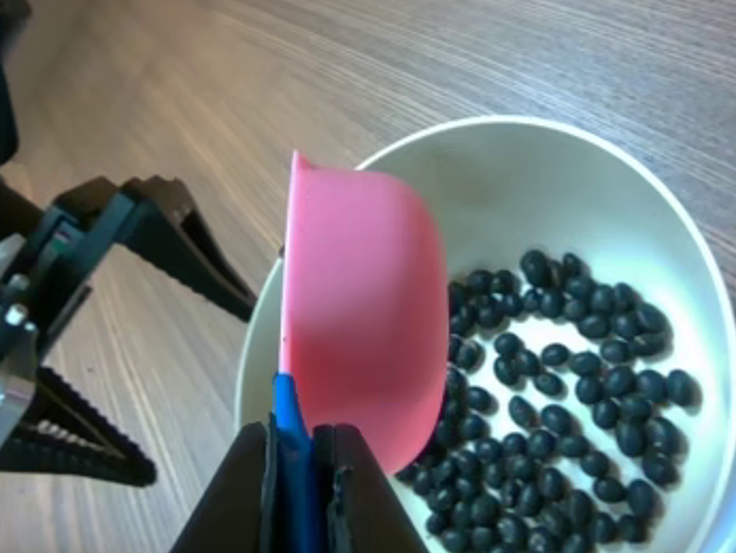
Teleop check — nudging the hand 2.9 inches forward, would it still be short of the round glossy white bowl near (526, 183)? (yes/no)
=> Yes.
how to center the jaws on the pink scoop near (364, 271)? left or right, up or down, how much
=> Right 0.5 inches; up 0.2 inches.
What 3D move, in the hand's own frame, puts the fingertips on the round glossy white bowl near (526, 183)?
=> Right 3.1 inches; down 0.9 inches; forward 6.1 inches.
